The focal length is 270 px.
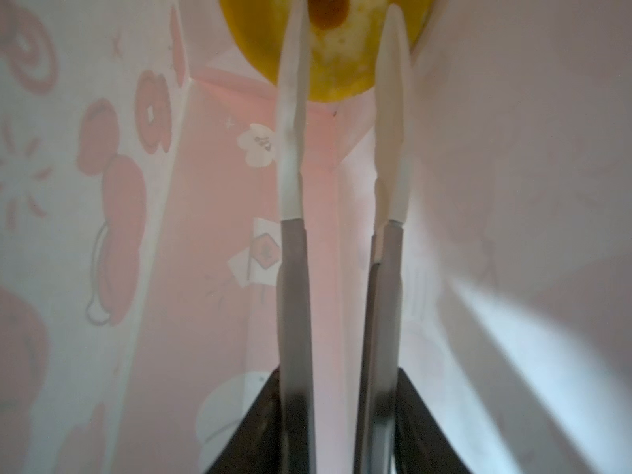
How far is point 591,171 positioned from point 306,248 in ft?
0.27

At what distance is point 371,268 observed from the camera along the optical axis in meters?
0.09

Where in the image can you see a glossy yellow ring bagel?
(334, 82)

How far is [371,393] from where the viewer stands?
78mm

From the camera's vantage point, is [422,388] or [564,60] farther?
[422,388]

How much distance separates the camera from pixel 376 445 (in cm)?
7.6

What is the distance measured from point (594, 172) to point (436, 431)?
0.08 meters

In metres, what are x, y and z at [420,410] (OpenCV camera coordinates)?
(0.031, 0.047, 0.076)

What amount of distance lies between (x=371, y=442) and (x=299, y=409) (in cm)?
2.2

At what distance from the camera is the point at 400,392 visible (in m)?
0.08

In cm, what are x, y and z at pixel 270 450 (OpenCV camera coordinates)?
(-1.2, 5.4, 7.4)

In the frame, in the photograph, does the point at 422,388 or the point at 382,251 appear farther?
the point at 422,388

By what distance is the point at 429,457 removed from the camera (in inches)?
2.45

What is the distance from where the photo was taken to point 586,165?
0.07 m

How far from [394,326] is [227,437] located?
0.811ft

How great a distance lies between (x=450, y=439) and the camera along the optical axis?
0.12 meters

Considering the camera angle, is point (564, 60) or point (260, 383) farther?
point (260, 383)

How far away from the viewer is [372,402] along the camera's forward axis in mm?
77
